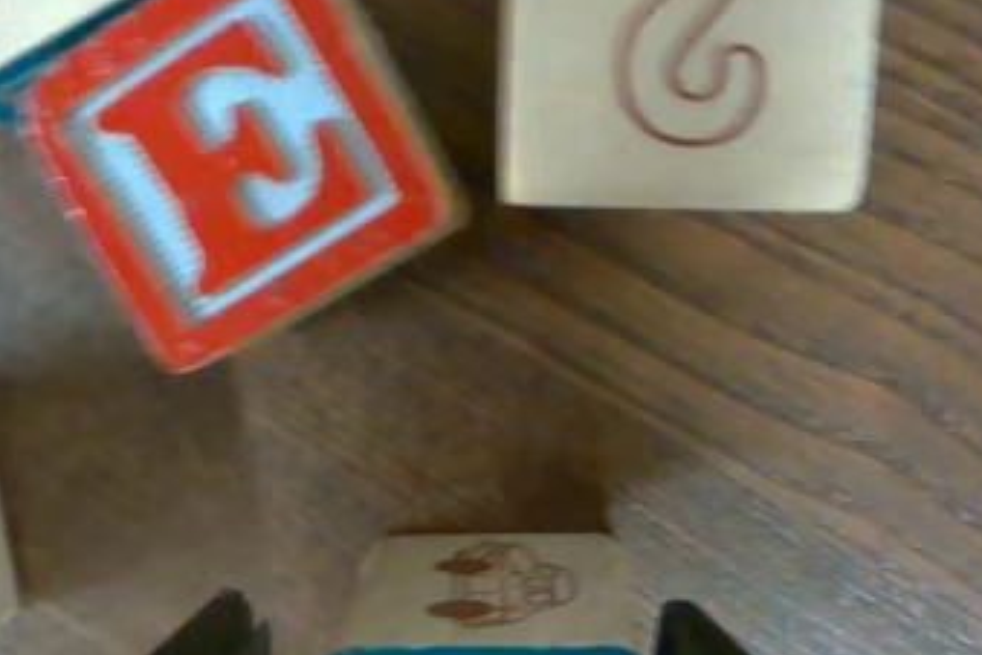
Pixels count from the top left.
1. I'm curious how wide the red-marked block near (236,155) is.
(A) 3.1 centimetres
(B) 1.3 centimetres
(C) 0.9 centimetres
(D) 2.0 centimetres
(A) 3.1 centimetres
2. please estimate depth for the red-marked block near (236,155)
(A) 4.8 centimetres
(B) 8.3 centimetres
(B) 8.3 centimetres
